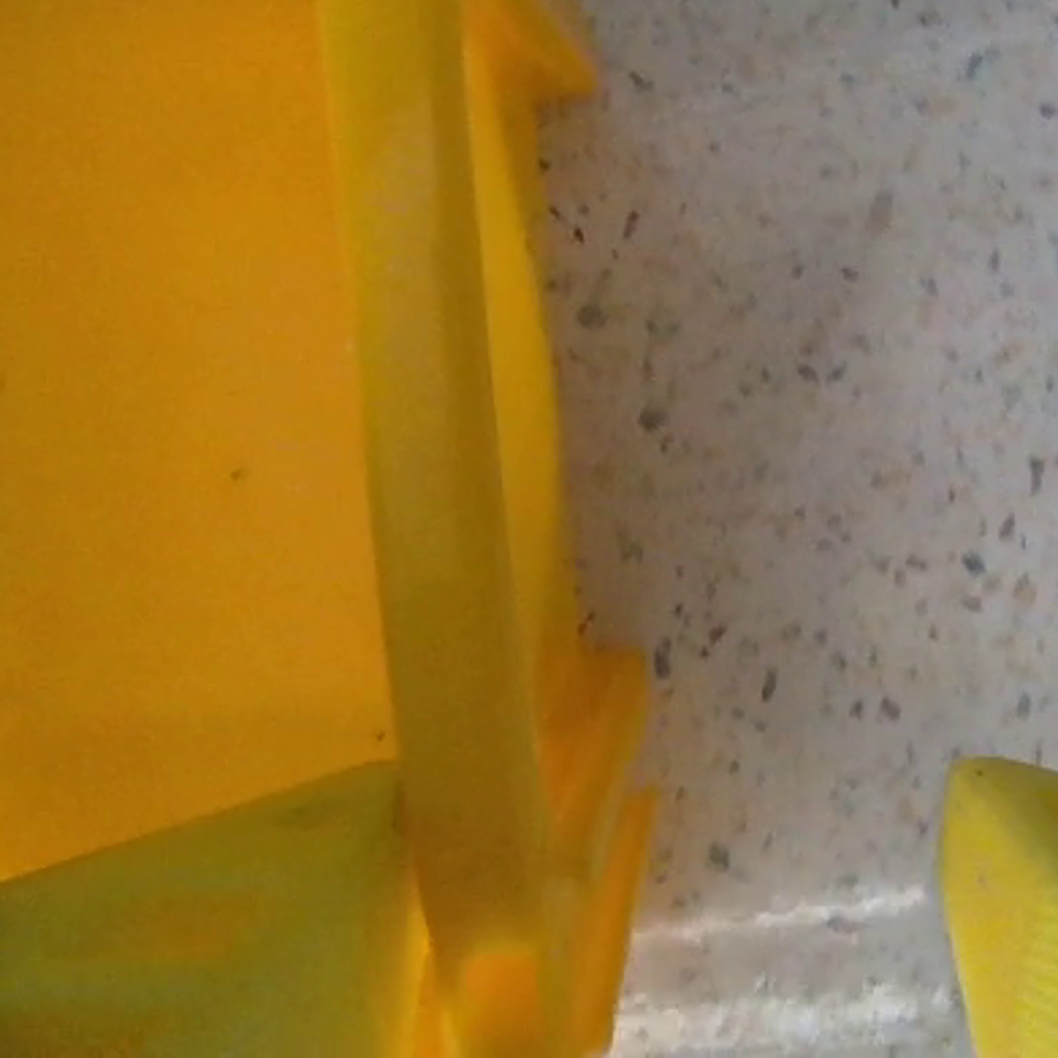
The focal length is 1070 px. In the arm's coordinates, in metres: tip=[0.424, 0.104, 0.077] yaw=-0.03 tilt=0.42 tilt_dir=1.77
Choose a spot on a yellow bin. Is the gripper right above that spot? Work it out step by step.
Yellow bin: pixel (183, 516)
Going straight down, the gripper lands at: (730, 628)
Error right in the image: about -0.083 m
Error up in the image: about 0.018 m
Image right, in the arm's axes = (cos(yaw), sin(yaw)) = (cos(-0.03), sin(-0.03)) = (1.000, -0.030)
Image up, in the arm's axes = (-sin(yaw), cos(yaw)) = (0.030, 1.000)
Move = error right * image right + error up * image up = -0.083 * (1.000, -0.030) + 0.018 * (0.030, 1.000) = (-0.082, 0.020) m
Goal = tip + move = (0.424, 0.104) + (-0.082, 0.020) = (0.342, 0.124) m
Length of the move = sqrt((-0.082)^2 + 0.020^2) = 0.084 m
Lined up (within 0.02 m)? 0.084 >= 0.02, so no
